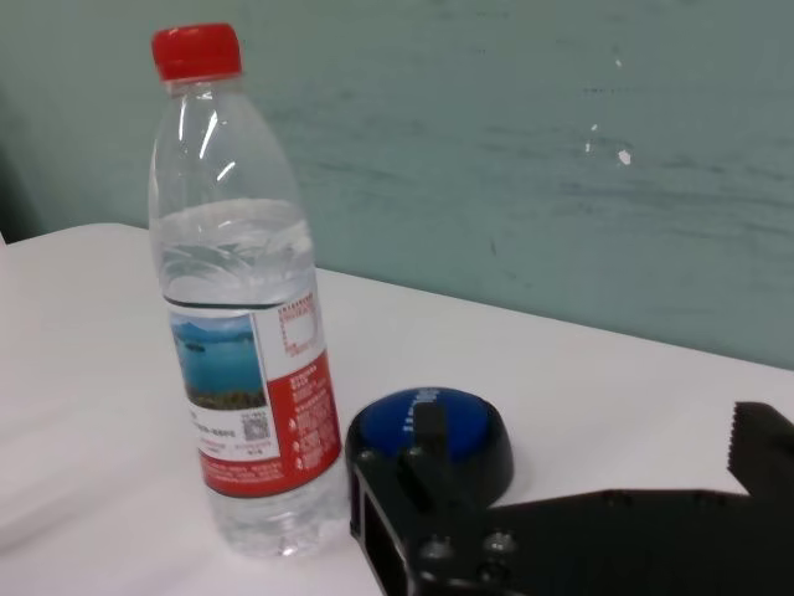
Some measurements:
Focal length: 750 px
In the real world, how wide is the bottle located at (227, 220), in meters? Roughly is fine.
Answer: About 0.06 m across.
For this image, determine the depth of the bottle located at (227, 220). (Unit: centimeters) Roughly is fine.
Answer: I'd estimate 29 cm.
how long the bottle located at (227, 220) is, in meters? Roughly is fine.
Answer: About 0.22 m.
